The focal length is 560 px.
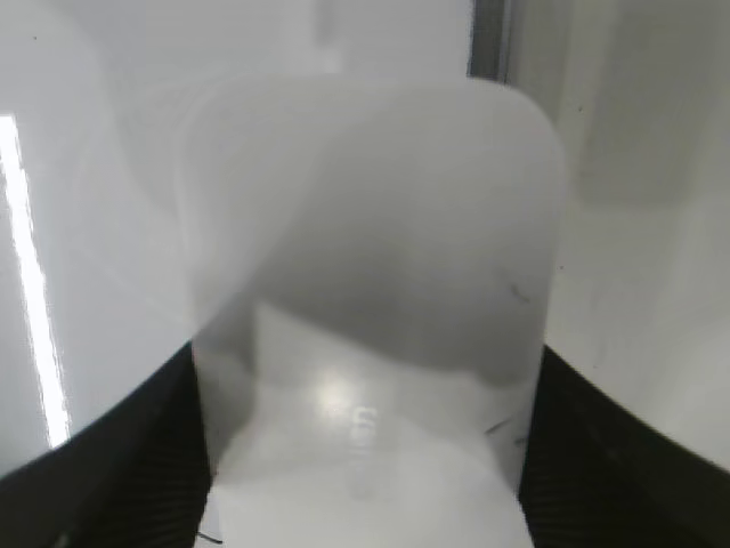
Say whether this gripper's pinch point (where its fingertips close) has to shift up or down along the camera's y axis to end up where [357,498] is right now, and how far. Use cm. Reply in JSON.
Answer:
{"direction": "down", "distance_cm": 2.3}

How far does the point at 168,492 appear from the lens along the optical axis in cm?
8.7

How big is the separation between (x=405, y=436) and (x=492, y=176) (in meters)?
0.050

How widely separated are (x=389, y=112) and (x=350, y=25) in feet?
0.380

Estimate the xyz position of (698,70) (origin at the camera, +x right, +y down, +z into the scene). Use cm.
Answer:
(11.2, -6.2, 19.1)

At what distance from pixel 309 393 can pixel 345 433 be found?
11 mm

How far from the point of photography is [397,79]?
192mm

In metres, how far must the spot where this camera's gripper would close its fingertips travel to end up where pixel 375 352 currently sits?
0.026

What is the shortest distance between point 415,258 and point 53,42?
169mm

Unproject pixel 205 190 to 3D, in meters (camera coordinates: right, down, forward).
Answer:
(-0.026, -0.010, 0.090)

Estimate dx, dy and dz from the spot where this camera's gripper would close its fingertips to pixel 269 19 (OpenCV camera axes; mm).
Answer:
(-31, -103, 66)

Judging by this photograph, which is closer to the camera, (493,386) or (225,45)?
(493,386)

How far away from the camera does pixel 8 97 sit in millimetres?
198

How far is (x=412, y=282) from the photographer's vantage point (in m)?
0.092

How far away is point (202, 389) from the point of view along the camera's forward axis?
101mm

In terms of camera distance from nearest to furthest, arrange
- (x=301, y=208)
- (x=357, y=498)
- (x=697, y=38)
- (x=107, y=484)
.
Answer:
(x=107, y=484)
(x=301, y=208)
(x=357, y=498)
(x=697, y=38)

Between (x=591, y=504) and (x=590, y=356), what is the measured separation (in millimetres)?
162

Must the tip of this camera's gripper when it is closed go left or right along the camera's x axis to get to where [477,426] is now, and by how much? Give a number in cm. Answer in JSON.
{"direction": "right", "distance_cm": 2.1}

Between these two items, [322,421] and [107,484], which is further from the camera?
[322,421]

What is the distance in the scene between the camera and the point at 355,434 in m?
0.104

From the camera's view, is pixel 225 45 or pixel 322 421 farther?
pixel 225 45

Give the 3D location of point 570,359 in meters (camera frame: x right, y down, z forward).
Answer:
(0.082, 0.043, 0.228)

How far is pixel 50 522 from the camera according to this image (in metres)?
0.060

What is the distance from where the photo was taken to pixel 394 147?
3.39 inches

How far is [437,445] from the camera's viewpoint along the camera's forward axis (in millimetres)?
105

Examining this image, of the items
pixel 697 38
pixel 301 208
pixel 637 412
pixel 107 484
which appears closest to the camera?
pixel 107 484

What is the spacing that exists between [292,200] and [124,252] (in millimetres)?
150
